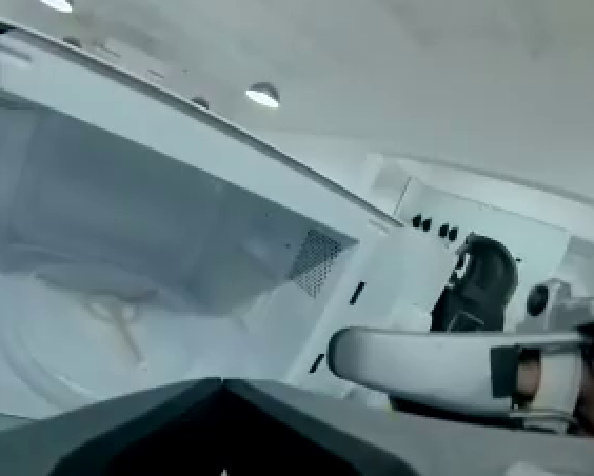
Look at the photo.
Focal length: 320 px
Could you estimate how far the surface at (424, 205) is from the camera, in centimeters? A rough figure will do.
531
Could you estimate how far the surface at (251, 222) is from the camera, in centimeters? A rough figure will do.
39
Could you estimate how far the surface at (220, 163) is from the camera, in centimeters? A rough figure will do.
17
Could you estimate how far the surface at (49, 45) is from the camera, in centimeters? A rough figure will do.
10
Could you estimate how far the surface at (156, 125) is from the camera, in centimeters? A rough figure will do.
15
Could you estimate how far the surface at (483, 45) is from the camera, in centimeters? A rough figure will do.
284
